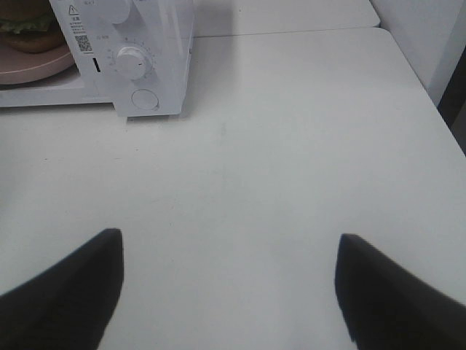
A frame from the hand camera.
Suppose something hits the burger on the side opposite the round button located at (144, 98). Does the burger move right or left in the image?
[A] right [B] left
A
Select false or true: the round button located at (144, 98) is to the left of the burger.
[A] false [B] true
A
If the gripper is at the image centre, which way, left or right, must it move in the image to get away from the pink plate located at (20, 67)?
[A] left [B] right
B
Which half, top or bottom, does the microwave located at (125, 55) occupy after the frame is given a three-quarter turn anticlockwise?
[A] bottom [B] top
B
